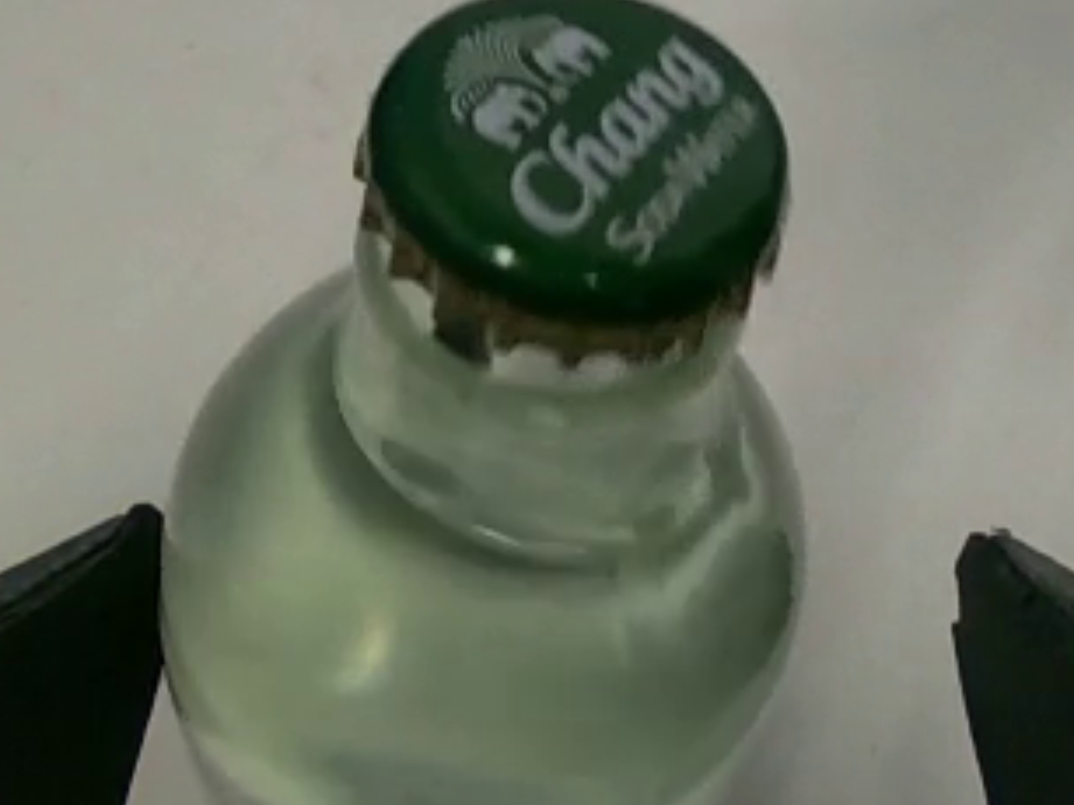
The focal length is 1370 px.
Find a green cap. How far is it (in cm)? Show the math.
Position in the image: (575, 159)
Edges: (365, 162), (785, 162)
Apparent size = 785 - 365 = 420 px
Real size ≈ 2.5 cm
Depth = focal length × real size / apparent size = 1370 × 2.5 / 420 = 8.2 cm
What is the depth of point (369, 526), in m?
0.102
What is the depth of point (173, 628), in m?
0.123
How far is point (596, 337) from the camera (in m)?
0.078
